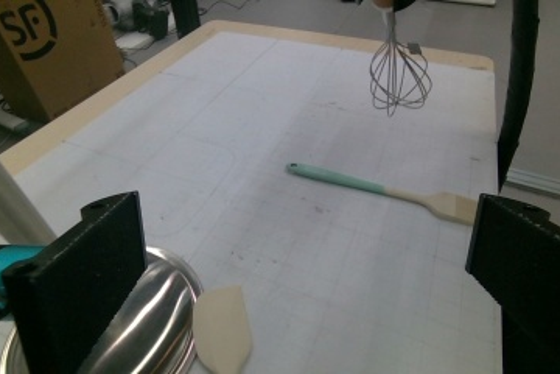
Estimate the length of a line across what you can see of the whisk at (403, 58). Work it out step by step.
True size ≈ 9.0 cm
Endpoints: (372, 58), (425, 58)
Apparent size = 425 − 372 = 53 px
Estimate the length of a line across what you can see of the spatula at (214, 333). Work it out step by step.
True size ≈ 3.9 cm
Endpoints: (195, 337), (247, 327)
Apparent size = √((247 − 195)² + (337 − 327)²) = 53 px
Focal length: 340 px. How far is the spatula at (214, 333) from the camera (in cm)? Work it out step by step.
Depth = focal length × true size / apparent size = 340 × 3.9 / 53 = 25.0 cm
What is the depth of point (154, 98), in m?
0.50
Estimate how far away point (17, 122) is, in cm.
147.5
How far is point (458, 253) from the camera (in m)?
0.30
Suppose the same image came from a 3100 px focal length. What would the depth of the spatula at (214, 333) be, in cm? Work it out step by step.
Depth = focal length × true size / apparent size = 3100 × 3.9 / 53 = 228.1 cm
